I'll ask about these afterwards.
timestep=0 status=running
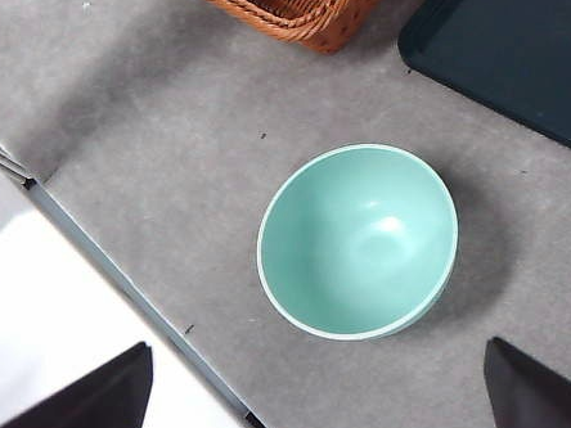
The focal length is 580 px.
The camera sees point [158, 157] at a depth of 49.4 cm.
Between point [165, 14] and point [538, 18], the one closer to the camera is point [538, 18].
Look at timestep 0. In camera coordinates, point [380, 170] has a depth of 35.7 cm.
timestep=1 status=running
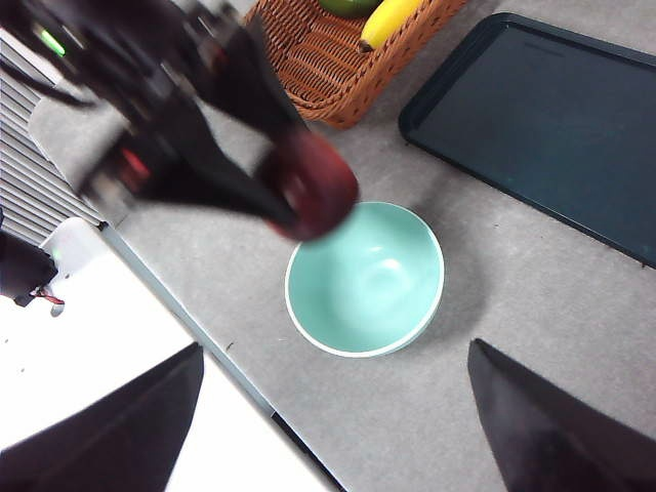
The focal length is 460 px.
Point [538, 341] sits 32.5 cm from the camera.
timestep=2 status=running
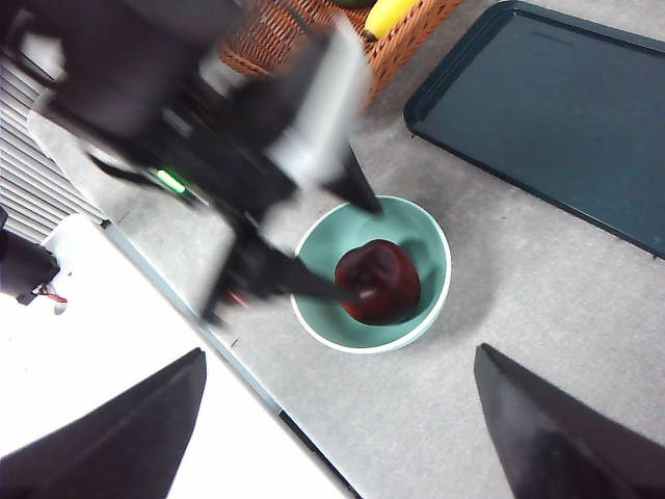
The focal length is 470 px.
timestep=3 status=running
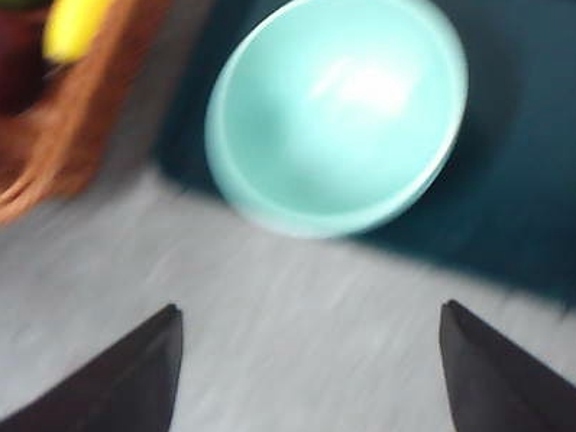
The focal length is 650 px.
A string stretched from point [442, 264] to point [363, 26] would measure 12.5 cm.
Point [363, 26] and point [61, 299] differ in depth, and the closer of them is point [363, 26].
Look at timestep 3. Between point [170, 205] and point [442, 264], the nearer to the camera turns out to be point [442, 264].
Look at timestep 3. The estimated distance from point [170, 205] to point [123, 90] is 8.1 cm.
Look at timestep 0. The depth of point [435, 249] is 35.0 cm.
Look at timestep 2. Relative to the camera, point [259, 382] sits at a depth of 38.7 cm.
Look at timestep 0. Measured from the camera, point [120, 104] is 54.0 cm away.
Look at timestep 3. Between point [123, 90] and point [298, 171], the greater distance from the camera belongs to point [123, 90].
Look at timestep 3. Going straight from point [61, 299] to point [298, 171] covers 16.6 cm.
